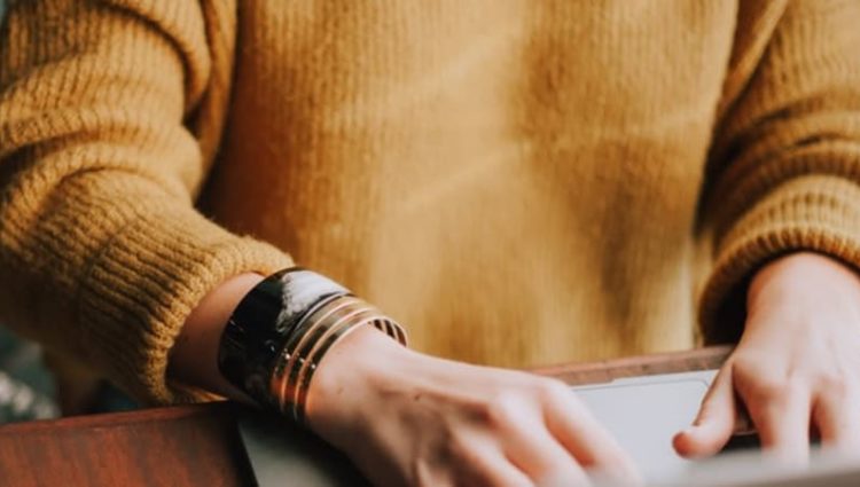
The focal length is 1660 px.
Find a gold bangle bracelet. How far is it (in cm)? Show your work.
Position in the image: (319, 345)
Endpoints: (272, 395), (367, 303)
Size in pixels = sqrt((367 - 272)**2 + (395 - 303)**2) = 132 px
Real size ~ 6.3 cm
Depth = focal length * real size / size in pixels = 1660 * 6.3 / 132 = 79.2 cm
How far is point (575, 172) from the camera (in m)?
1.080
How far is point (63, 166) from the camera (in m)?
0.878
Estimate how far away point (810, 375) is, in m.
0.805
